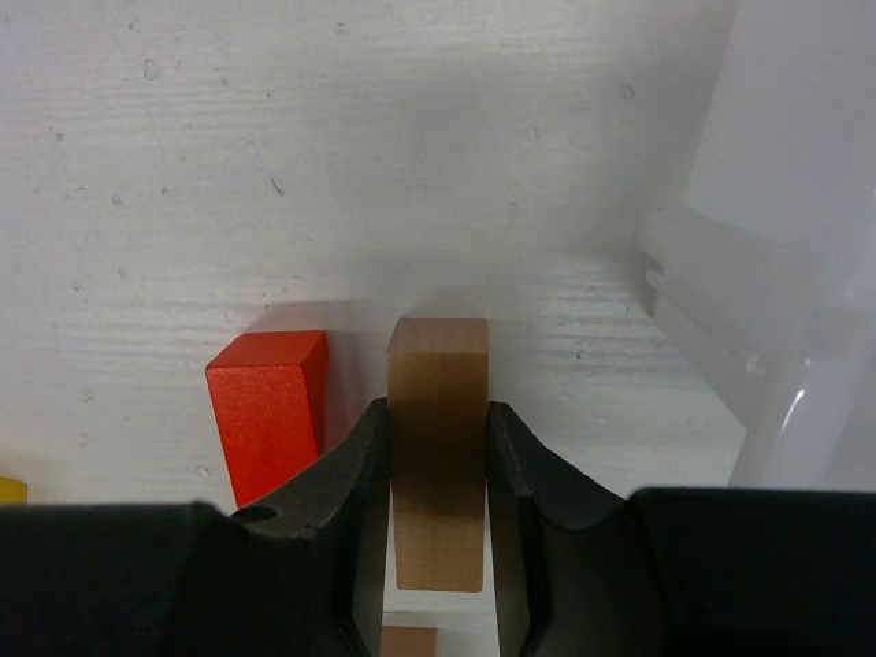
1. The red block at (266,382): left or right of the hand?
Left.
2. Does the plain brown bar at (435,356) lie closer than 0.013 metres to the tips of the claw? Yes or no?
No.
